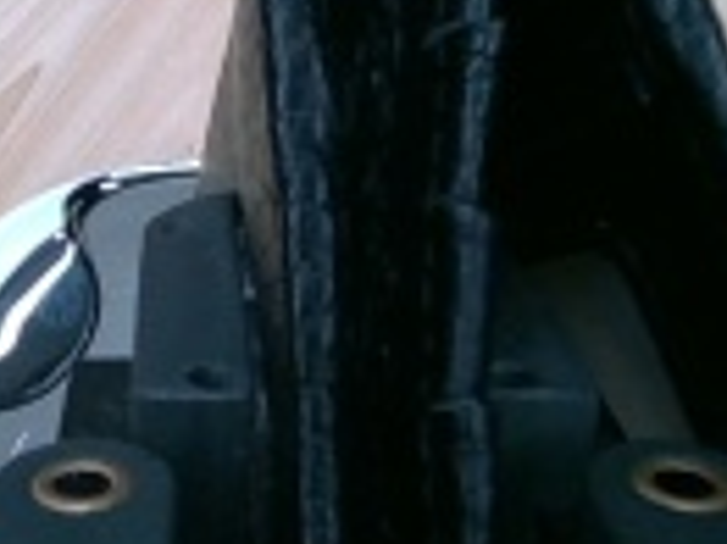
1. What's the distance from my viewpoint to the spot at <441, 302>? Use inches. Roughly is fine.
Around 3 in.
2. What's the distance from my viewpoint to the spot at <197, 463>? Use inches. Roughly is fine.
Around 3 in.
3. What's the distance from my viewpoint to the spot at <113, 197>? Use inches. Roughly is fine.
Around 10 in.
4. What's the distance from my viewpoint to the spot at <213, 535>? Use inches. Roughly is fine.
Around 3 in.
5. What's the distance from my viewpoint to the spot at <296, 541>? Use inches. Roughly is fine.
Around 3 in.
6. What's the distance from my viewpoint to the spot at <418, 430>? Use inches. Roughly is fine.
Around 3 in.
